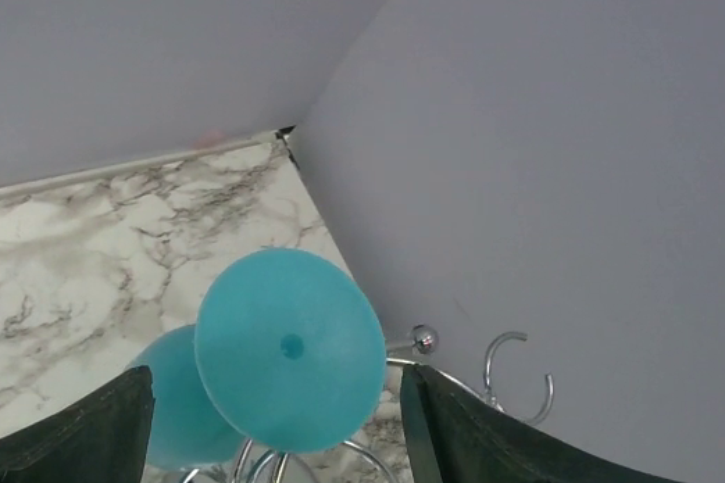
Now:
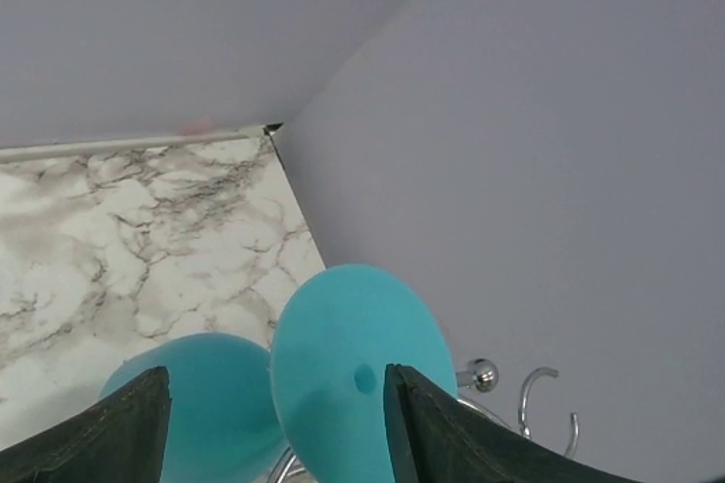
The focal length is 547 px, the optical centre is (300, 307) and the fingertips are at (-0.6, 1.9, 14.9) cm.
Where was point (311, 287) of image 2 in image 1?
[236, 271]
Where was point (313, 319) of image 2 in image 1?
[238, 298]
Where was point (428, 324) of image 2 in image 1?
[357, 296]
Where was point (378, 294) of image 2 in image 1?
[305, 273]
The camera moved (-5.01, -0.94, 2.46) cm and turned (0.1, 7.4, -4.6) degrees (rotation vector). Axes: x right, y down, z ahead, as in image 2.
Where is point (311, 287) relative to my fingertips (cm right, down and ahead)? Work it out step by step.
Match in image 1: (236, 271)
Lens distortion: small
With the camera's turn undone = (236, 271) rotated by (-0.1, -7.4, 4.6) degrees = (166, 263)
Shift in x = 166 - 311 = -145 px
Pixels from centre = 166 - 300 = -134 px
Depth = (focal length * move right - pixels from centre * move ahead) / shift = (547 * (-5.01) - (-134) * 2.46) / (-145) = (-2740.47 - (-329.64)) / (-145) = -2410.83 / (-145) = 16.6 cm
Right of the camera = (x - centre x) * depth / focal length = (311 - 300) * 16.6 / 547 = 0.3 cm
Down from the camera = (y - centre y) * depth / focal length = (287 - 307) * 16.6 / 547 = -0.6 cm
Offset = (right, down, depth) - fingertips = (0.3, -0.6, 16.6) - (-0.6, 1.9, 14.9) = (0.9, -2.5, 1.7) cm
Between the fingers? no
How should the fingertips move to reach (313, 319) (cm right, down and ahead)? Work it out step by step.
Match in image 1: (238, 298)
Lens distortion: small
With the camera's turn undone = (238, 298) rotated by (-0.1, -7.4, 4.6) degrees = (166, 291)
Shift in x = 166 - 313 = -147 px
Pixels from centre = 166 - 300 = -134 px
Depth = (focal length * move right - pixels from centre * move ahead) / shift = (547 * (-5.01) - (-134) * 2.46) / (-147) = (-2740.47 - (-329.64)) / (-147) = -2410.83 / (-147) = 16.4 cm
Right of the camera = (x - centre x) * depth / focal length = (313 - 300) * 16.4 / 547 = 0.4 cm
Down from the camera = (y - centre y) * depth / focal length = (319 - 307) * 16.4 / 547 = 0.4 cm
Offset = (right, down, depth) - fingertips = (0.4, 0.4, 16.4) - (-0.6, 1.9, 14.9) = (1.0, -1.5, 1.5) cm
Between the fingers? no
